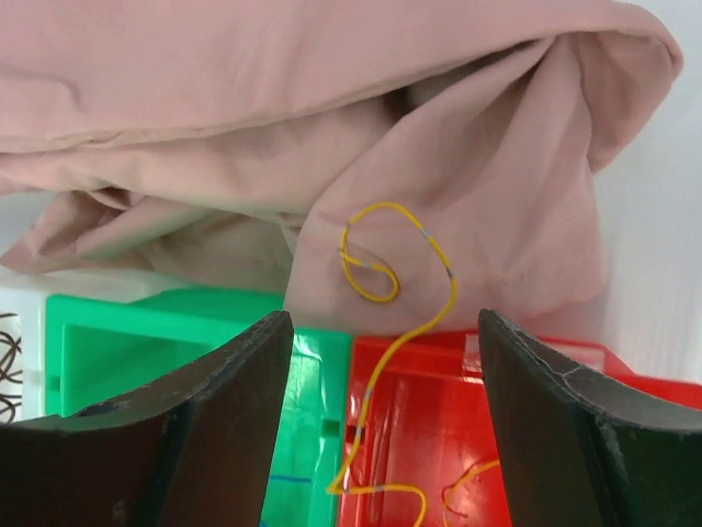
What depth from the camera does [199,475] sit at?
81 millimetres

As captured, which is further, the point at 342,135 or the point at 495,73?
the point at 342,135

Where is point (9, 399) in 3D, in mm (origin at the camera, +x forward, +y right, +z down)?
(272, -186, 74)

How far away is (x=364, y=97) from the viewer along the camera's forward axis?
0.576 feet

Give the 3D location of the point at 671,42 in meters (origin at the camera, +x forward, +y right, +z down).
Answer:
(0.153, 0.110, -0.076)

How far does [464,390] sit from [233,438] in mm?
165

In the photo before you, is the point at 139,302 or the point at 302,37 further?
the point at 139,302

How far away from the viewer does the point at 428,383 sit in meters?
0.24

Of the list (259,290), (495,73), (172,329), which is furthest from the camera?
(259,290)

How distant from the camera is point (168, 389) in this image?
0.287ft

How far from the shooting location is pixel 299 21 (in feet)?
0.58

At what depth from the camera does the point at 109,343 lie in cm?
21.2

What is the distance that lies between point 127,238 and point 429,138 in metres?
0.15

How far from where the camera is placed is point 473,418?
237 mm

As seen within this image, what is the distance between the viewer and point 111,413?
7.4cm

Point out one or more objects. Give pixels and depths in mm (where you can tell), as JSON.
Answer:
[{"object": "red bin", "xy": [427, 423], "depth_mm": 242}, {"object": "yellow wire", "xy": [399, 342]}]

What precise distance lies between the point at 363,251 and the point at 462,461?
136 millimetres

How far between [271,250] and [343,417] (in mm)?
102
